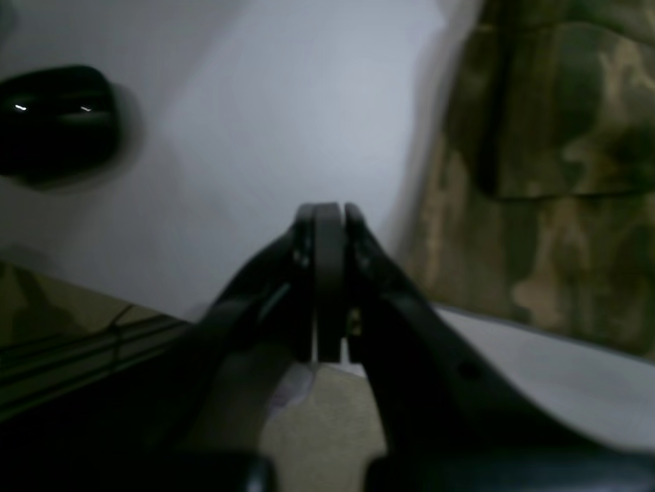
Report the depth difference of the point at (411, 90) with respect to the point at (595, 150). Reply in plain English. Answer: Close to 38 millimeters.
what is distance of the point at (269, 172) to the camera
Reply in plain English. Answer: Maybe 224 millimeters.
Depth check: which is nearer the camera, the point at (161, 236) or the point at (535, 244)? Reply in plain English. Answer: The point at (535, 244) is the nearer one.
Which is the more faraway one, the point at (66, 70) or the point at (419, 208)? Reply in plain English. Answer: The more distant is the point at (66, 70).
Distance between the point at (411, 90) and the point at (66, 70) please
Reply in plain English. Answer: approx 219 millimeters
